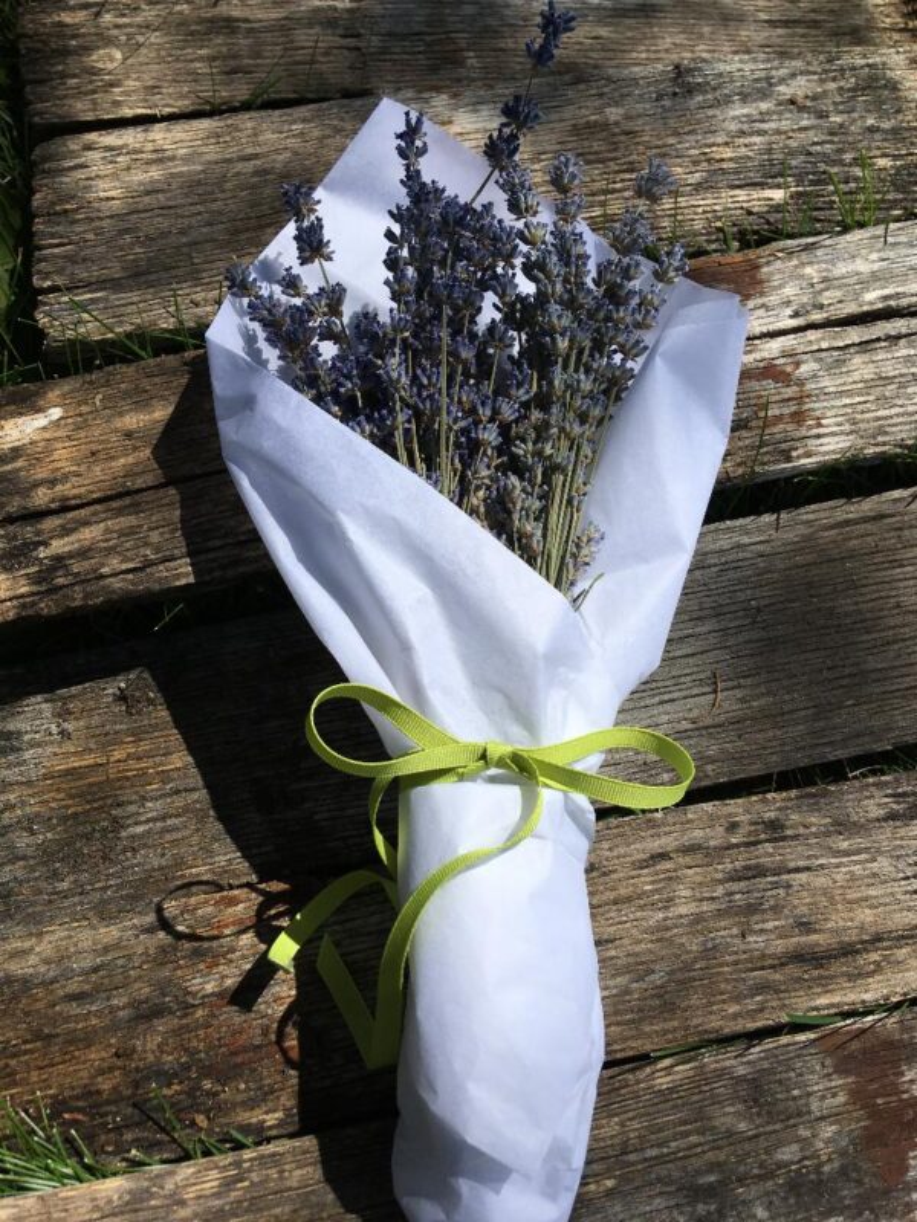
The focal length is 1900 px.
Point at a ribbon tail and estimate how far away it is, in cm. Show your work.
Position in the image: (324, 912)
Edges: (268, 956), (379, 874)
Apparent size = √((379 - 268)² + (956 - 874)²) = 138 px
True size ≈ 4.5 cm
Distance = focal length · true size / apparent size = 1900 · 4.5 / 138 = 62.0 cm
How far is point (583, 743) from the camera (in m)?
0.587
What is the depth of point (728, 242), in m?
0.736
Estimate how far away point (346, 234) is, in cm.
65.6
